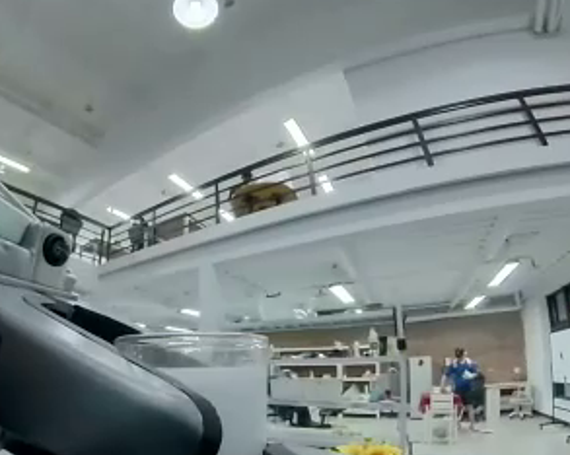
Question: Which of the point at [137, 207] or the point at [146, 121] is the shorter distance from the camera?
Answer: The point at [146, 121].

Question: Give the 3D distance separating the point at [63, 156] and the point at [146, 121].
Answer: Approximately 254 cm.

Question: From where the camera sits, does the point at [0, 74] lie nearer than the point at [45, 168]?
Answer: Yes.

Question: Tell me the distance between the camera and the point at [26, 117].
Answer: Approximately 447 cm.

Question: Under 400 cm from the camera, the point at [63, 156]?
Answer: No.

